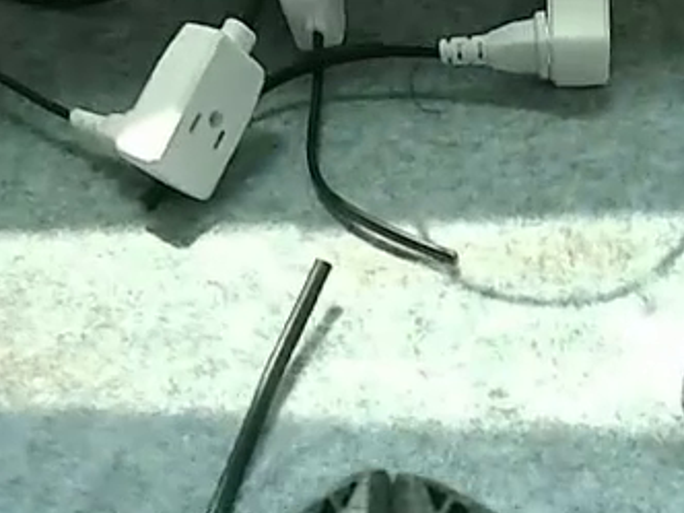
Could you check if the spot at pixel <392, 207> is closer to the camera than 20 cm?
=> no
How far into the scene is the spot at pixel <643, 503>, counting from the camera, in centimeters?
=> 22.2 cm
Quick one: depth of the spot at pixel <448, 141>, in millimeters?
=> 323 mm
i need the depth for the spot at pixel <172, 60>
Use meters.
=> 0.313 m
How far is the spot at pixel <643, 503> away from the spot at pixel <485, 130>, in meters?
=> 0.148 m
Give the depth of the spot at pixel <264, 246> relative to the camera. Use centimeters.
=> 30.8 cm
